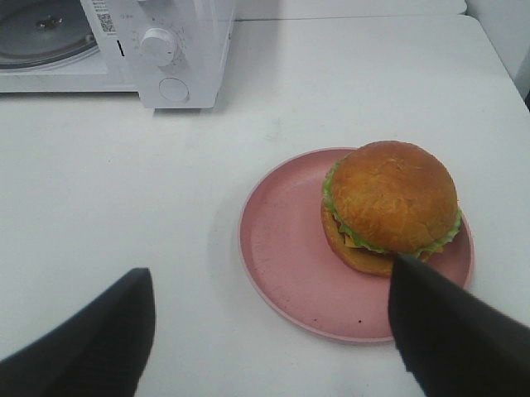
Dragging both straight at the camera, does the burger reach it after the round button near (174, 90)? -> no
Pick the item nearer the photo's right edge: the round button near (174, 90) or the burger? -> the burger
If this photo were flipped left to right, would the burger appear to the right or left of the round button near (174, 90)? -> left
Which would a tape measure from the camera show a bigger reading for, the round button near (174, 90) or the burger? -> the round button
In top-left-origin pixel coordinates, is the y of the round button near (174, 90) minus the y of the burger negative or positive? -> negative
